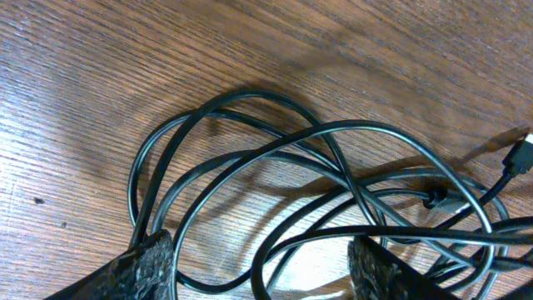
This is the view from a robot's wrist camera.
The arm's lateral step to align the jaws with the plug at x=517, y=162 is 13.1 centimetres right.
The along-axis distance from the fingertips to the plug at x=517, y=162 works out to 5.2 centimetres.
